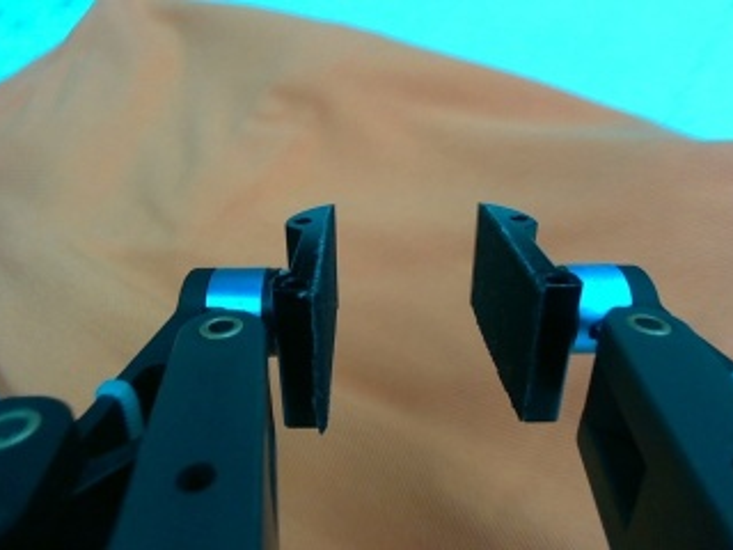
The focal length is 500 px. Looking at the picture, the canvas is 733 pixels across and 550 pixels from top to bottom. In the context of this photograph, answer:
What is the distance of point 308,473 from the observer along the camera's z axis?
0.488 feet

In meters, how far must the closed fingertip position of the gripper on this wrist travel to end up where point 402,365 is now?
0.056

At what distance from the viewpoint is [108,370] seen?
0.182 metres

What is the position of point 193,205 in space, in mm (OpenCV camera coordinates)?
(-77, -31, 221)

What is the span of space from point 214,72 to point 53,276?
5.71 inches

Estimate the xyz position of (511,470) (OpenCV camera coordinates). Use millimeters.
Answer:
(41, 55, 139)

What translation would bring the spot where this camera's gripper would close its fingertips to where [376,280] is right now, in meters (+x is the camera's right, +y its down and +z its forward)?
(-0.005, -0.004, 0.071)

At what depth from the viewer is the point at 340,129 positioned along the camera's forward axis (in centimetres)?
23.7

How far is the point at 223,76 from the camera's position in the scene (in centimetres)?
27.9

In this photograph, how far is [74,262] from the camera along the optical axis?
0.213m

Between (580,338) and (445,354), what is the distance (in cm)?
8.1

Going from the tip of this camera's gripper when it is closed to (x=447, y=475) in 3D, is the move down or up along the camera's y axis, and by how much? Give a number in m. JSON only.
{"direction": "down", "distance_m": 0.051}

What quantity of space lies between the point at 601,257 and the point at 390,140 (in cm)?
10.4

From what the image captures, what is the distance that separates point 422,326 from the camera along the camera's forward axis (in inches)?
6.72

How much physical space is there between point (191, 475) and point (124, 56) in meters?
0.332

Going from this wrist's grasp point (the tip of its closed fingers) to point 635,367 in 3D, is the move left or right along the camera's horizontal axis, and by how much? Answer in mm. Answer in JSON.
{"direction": "right", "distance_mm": 27}

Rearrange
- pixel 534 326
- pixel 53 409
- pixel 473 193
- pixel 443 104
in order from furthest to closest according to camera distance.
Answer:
1. pixel 443 104
2. pixel 473 193
3. pixel 534 326
4. pixel 53 409

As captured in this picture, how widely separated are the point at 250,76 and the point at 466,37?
0.120 m

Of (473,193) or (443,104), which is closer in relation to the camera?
(473,193)

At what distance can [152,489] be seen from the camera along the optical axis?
49 millimetres

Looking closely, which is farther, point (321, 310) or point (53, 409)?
point (321, 310)

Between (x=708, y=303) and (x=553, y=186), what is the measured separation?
0.226 feet

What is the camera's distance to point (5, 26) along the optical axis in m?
0.361

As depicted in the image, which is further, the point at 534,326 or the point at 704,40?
the point at 704,40

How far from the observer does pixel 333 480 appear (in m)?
0.146

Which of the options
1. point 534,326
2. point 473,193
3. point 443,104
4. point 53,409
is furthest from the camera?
point 443,104

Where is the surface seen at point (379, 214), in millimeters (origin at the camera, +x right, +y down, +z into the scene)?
(5, -24, 201)
